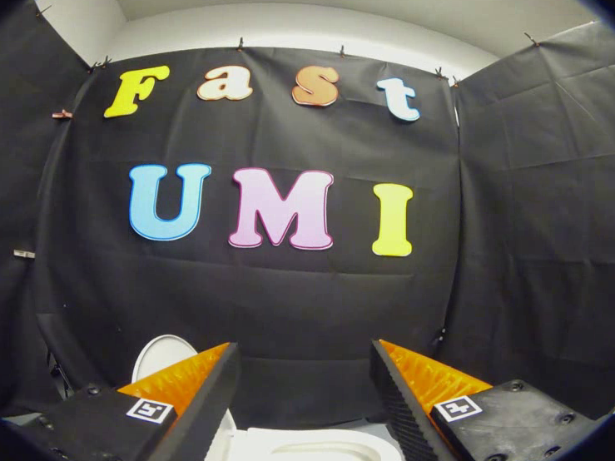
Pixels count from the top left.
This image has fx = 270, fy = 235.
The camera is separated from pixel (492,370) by 684 mm.
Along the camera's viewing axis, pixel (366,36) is 1085 mm out.
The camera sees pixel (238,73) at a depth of 981 mm.
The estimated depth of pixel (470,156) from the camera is 981 mm.
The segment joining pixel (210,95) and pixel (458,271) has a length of 1362 mm.
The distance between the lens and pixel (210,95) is 961 mm.
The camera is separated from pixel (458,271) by 974 mm.
